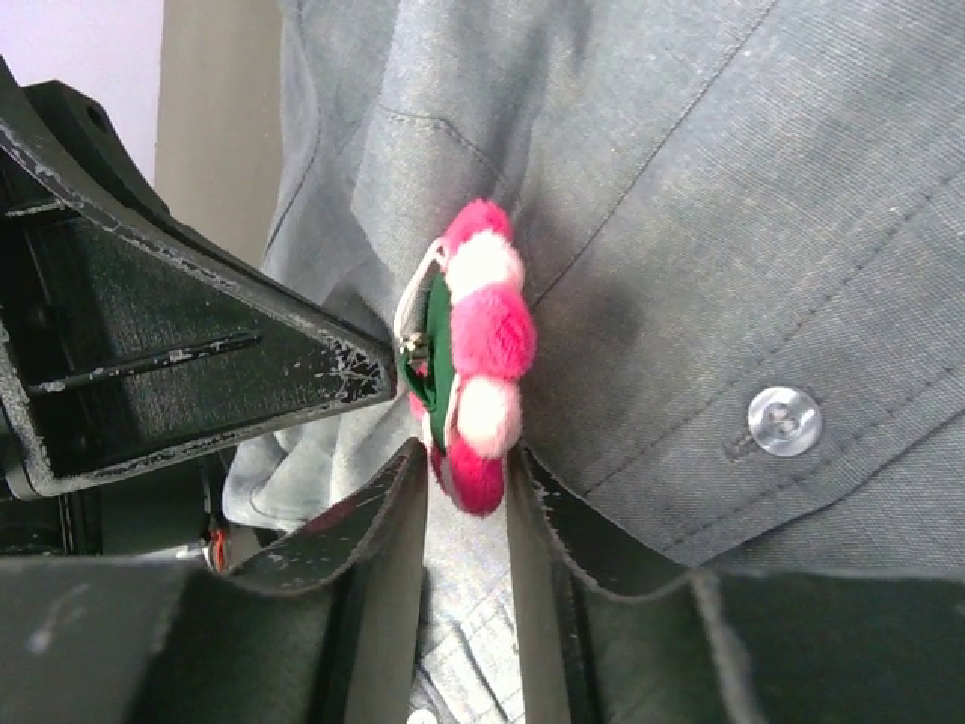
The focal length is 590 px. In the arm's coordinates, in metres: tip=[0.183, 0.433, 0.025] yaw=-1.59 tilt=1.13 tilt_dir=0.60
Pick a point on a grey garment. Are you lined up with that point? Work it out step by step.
Grey garment: at (729, 180)
Going straight down, the gripper lands at: (493, 443)
Offset right in the image ≈ 0.064 m
Offset up in the image ≈ 0.055 m
Image right, in the arm's axes = (cos(yaw), sin(yaw)) = (cos(-1.59), sin(-1.59)) = (-0.019, -1.000)
Image up, in the arm's axes = (-sin(yaw), cos(yaw)) = (1.000, -0.019)
Move = offset right × image right + offset up × image up = 0.064 × (-0.019, -1.000) + 0.055 × (1.000, -0.019) = (0.054, -0.065) m
Goal = tip + move = (0.183, 0.433) + (0.054, -0.065) = (0.237, 0.368) m
Distance to move = √(0.054² + (-0.065)²) = 0.085 m
Lined up (within 0.02 m)? 0.085 ≥ 0.02, so no
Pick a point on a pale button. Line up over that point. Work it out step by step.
Pale button: at (786, 423)
Going straight down, the gripper lands at: (493, 443)
Offset right in the image ≈ 0.074 m
Offset up in the image ≈ 0.013 m
Image right, in the arm's axes = (cos(yaw), sin(yaw)) = (cos(-1.59), sin(-1.59)) = (-0.019, -1.000)
Image up, in the arm's axes = (-sin(yaw), cos(yaw)) = (1.000, -0.019)
Move = offset right × image right + offset up × image up = 0.074 × (-0.019, -1.000) + 0.013 × (1.000, -0.019) = (0.012, -0.074) m
Goal = tip + move = (0.183, 0.433) + (0.012, -0.074) = (0.195, 0.359) m
Distance to move = √(0.012² + (-0.074)²) = 0.075 m
Lined up before the move (within 0.02 m)? 0.075 ≥ 0.02, so no
